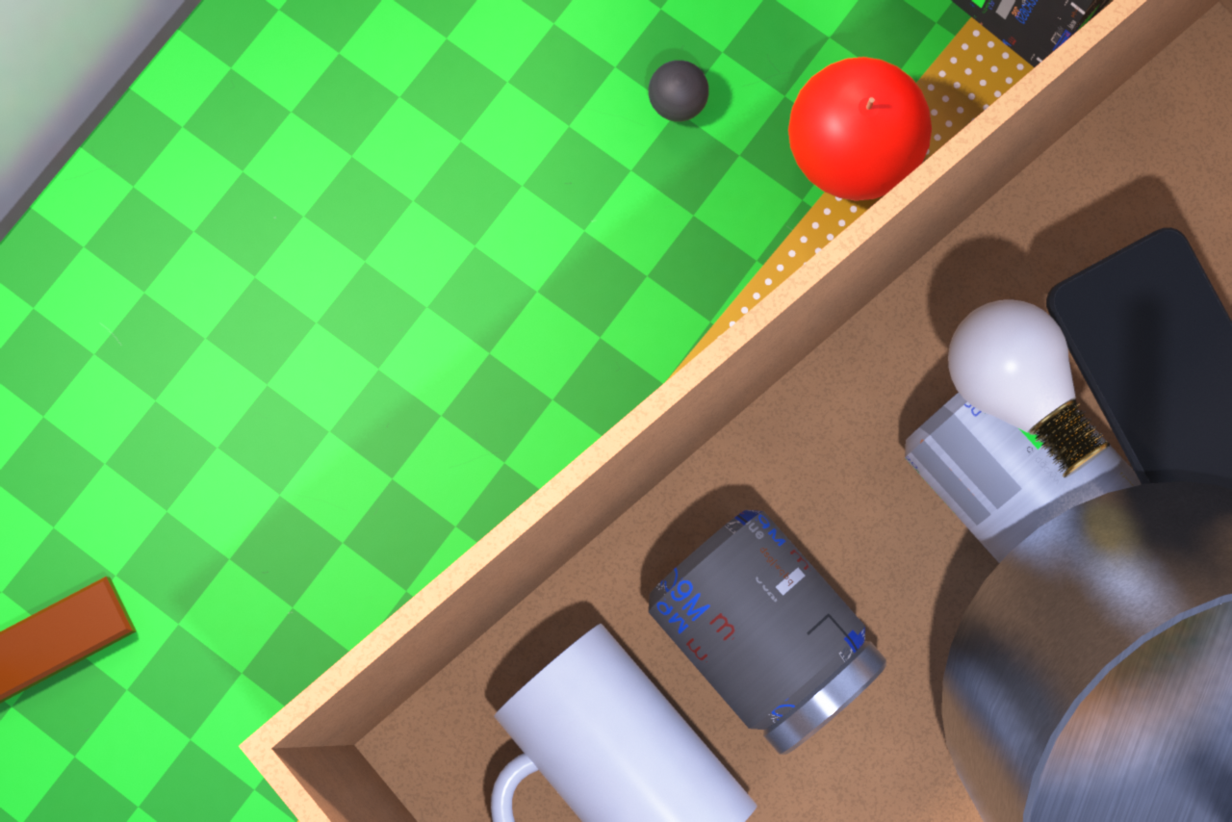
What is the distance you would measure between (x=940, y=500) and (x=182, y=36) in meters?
0.458

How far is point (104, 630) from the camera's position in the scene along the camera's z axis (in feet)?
2.898

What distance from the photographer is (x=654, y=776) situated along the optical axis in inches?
32.12

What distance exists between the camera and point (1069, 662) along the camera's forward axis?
2.352ft

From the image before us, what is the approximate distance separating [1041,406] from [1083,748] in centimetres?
16.6

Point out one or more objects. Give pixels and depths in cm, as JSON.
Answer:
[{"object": "bulb", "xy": [1023, 378], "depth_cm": 78.9}, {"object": "ball", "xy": [679, 90], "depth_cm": 91.3}]

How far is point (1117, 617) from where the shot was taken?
0.714m

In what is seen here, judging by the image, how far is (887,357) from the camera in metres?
0.917

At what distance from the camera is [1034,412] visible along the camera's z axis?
0.795 metres

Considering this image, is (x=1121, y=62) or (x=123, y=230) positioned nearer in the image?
(x=1121, y=62)

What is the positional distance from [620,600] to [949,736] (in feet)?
0.572

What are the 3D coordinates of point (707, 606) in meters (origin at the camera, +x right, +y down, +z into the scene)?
(0.042, 0.089, 0.826)

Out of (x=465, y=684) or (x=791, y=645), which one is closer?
(x=791, y=645)

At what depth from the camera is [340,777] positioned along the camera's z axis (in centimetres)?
76.5

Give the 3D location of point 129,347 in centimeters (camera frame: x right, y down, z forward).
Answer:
(-24.6, -3.2, 92.0)

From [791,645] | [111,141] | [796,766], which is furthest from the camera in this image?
[111,141]

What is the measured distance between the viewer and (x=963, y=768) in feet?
2.634

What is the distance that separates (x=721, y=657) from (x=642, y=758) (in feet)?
0.190
